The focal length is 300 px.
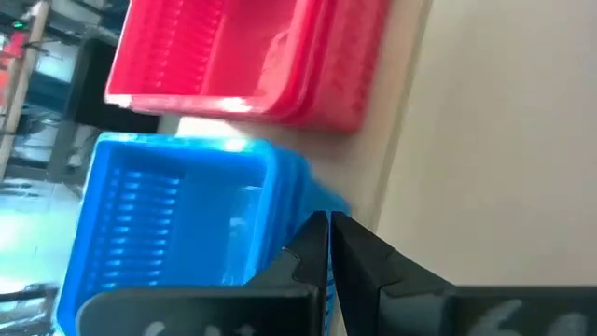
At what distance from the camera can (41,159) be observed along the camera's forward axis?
8.150ft

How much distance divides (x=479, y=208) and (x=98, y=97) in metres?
2.66

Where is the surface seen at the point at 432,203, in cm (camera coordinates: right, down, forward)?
(11.6, 2.9, 26.5)

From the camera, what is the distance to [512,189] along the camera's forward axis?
230 mm

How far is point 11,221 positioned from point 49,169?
702mm

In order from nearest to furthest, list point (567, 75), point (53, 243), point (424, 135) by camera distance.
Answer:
point (567, 75) → point (424, 135) → point (53, 243)

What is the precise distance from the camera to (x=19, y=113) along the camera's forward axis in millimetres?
2231

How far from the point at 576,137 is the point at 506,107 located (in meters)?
0.05

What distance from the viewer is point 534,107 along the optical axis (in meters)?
0.23

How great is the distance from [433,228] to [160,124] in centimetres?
275.9

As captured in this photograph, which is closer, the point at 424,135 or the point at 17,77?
the point at 424,135

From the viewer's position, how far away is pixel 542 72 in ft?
0.75

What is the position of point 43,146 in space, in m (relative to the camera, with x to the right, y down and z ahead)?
(-2.124, -0.202, 2.460)

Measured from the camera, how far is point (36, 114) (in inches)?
92.46

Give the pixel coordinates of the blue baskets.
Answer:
[303, 190]

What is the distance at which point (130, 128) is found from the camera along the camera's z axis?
8.035ft

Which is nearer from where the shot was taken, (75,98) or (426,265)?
(426,265)

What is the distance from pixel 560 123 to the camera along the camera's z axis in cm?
21.8
